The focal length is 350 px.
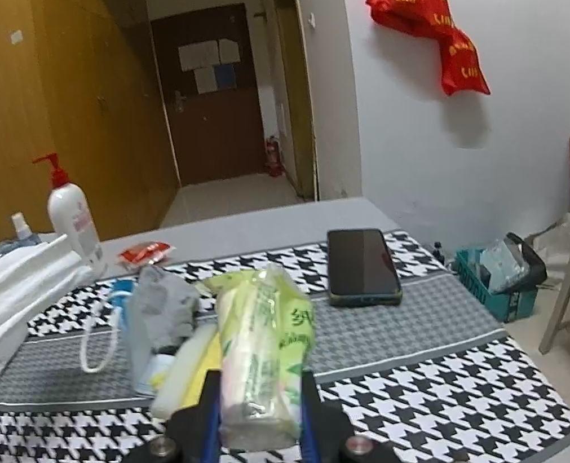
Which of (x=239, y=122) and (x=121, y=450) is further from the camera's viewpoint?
(x=239, y=122)

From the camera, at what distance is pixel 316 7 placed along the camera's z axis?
4.884 ft

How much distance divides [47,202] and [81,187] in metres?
0.200

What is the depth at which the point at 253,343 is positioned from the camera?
4.41 inches

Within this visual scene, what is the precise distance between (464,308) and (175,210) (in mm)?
3103

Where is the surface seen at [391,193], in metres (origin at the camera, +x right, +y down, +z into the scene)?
(0.461, -0.174, 1.452)

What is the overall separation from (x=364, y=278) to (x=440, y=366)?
0.136 metres

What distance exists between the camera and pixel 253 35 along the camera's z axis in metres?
3.417

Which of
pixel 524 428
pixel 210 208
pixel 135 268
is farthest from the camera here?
pixel 210 208

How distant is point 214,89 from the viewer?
11.837ft

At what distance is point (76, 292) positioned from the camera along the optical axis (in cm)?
42.8

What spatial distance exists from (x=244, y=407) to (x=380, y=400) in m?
0.178

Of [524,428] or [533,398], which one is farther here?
[533,398]

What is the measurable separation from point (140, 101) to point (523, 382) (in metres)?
3.164

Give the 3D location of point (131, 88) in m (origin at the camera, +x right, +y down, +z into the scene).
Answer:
(-1.210, -1.229, 2.477)

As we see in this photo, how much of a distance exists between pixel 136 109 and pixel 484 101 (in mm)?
2506

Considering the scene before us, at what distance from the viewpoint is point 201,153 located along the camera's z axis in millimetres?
3866

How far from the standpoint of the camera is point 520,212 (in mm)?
1568

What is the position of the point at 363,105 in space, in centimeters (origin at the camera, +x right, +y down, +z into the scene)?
(31.3, -50.8, 129.5)

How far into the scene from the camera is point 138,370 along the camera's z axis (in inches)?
9.95

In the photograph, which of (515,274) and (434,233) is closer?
(515,274)

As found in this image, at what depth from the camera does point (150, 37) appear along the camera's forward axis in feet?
10.596

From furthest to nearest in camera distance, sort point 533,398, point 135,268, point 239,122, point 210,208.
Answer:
point 239,122 → point 210,208 → point 135,268 → point 533,398
